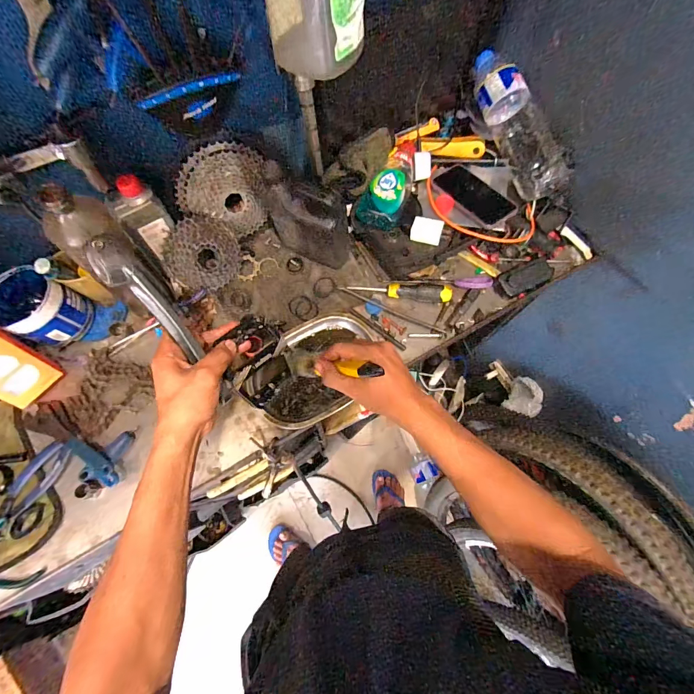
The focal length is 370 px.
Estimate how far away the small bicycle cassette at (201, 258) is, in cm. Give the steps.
Edge pixels: (161, 253), (241, 253)
True size ≈ 13.5 cm
Apparent size = 241 - 161 = 80 px
Depth = focal length · true size / apparent size = 370 · 13.5 / 80 = 62.4 cm
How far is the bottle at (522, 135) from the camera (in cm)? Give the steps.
Edge pixels: (481, 51), (553, 195)
True size ≈ 28.2 cm
Apparent size = √((553 - 481)² + (195 - 51)²) = 161 px
Depth = focal length · true size / apparent size = 370 · 28.2 / 161 = 64.8 cm
